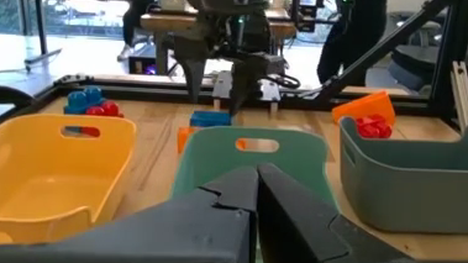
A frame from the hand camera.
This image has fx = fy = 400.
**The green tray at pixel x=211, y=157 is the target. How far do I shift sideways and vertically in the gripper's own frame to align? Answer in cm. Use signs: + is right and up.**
[-1.8, -14.4]

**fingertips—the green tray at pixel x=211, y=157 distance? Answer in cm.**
33.8

